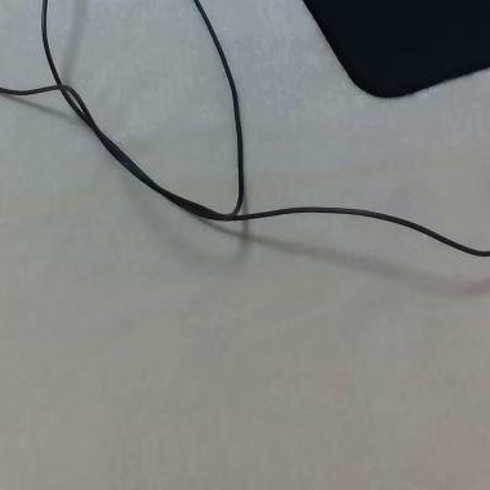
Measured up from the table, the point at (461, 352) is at 0.000 metres.
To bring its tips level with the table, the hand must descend 0.210 metres.
